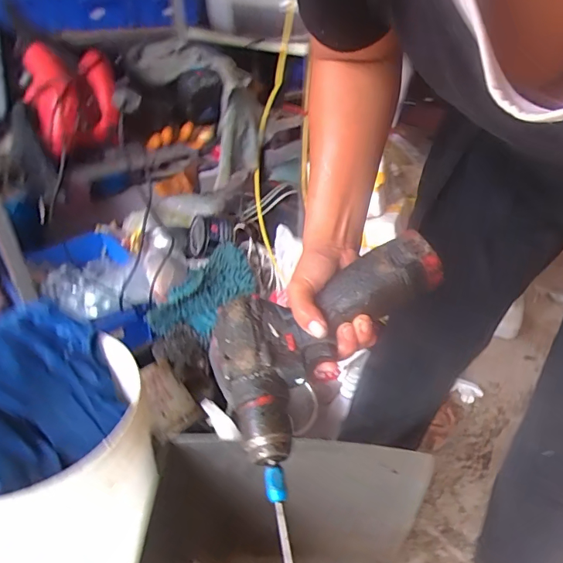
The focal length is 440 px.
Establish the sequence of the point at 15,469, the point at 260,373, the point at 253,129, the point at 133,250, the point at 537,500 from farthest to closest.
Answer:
the point at 133,250
the point at 253,129
the point at 15,469
the point at 537,500
the point at 260,373

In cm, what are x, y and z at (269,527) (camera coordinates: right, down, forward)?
(-1.9, 38.4, 68.4)

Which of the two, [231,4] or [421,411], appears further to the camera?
[231,4]

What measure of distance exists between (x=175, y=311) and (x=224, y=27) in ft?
2.043

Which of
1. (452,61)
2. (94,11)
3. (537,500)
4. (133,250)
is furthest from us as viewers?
(94,11)

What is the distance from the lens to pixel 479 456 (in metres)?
0.957

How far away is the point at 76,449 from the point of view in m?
0.681

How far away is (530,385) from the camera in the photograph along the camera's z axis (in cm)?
113.2

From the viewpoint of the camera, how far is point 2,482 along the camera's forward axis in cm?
57.5

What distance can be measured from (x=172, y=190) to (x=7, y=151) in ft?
2.442

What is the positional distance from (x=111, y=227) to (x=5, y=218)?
0.593 meters

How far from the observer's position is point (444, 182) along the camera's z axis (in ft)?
1.553

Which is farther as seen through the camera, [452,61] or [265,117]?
[265,117]

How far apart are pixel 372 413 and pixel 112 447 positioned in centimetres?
39.1

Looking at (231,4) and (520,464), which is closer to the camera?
(520,464)

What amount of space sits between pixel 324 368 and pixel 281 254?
29.15 inches

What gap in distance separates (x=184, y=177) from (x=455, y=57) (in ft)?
4.375

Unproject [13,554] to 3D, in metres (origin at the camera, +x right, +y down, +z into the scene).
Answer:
(-0.346, 0.353, 0.567)

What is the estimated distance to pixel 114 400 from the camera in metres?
0.744

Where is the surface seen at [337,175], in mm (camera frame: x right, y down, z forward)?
(52, -99, 407)

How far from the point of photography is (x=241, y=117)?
889 millimetres

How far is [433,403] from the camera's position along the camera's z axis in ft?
2.035

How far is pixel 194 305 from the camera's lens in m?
0.977
